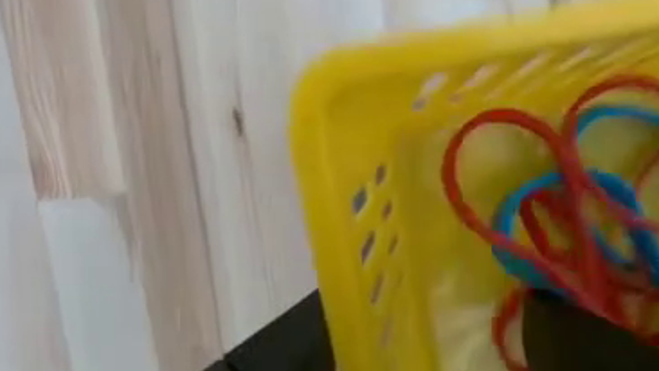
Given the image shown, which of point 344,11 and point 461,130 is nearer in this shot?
point 461,130

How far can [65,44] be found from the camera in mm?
281

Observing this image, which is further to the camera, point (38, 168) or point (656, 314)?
point (38, 168)

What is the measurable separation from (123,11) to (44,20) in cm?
3.6

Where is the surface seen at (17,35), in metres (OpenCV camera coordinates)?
(-0.142, -0.068, 0.282)

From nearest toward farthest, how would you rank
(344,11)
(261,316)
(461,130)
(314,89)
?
1. (314,89)
2. (461,130)
3. (344,11)
4. (261,316)

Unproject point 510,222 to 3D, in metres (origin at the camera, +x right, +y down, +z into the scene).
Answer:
(0.041, 0.008, 0.130)

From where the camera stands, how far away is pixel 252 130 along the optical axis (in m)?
0.283

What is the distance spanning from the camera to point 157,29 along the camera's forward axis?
27.8cm

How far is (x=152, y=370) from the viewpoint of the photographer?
305 mm

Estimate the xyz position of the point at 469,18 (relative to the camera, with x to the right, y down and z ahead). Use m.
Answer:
(0.065, -0.077, 0.270)

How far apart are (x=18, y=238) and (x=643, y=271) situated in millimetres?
280

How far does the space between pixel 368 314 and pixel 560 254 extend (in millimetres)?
69

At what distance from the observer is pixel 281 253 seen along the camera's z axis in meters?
0.292

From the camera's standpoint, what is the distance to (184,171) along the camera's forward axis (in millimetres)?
288

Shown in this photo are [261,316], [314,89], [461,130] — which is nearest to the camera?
[314,89]

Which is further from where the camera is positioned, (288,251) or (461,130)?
(288,251)

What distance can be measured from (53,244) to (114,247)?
3.0 cm

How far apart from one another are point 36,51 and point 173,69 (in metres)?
0.063

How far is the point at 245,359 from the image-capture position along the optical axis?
0.076m

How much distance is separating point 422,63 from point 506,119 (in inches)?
2.46

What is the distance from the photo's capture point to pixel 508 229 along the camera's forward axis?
13.0cm

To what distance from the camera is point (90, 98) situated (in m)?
0.285
